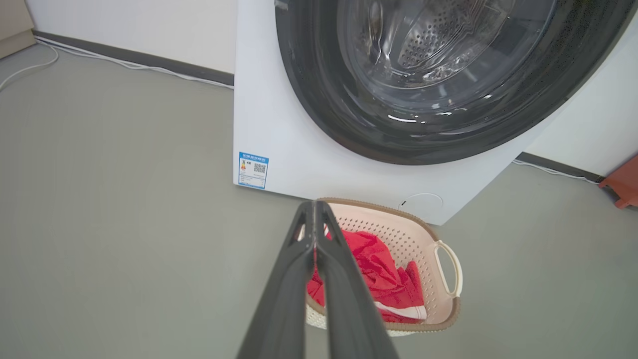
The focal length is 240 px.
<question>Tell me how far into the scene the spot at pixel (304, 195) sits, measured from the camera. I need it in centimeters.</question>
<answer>73.9</answer>
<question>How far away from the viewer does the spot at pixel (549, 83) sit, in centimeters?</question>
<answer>41.2</answer>
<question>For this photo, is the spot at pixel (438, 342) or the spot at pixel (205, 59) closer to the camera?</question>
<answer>spot at pixel (438, 342)</answer>
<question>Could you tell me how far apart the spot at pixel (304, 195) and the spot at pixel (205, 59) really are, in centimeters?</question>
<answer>89.5</answer>
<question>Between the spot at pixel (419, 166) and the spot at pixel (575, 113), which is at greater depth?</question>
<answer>spot at pixel (575, 113)</answer>
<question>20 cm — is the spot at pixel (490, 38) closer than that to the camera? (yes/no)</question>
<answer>No</answer>
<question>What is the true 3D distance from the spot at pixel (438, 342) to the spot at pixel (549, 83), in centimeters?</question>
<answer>58.5</answer>
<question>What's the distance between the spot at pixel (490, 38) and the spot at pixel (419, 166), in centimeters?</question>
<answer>28.4</answer>
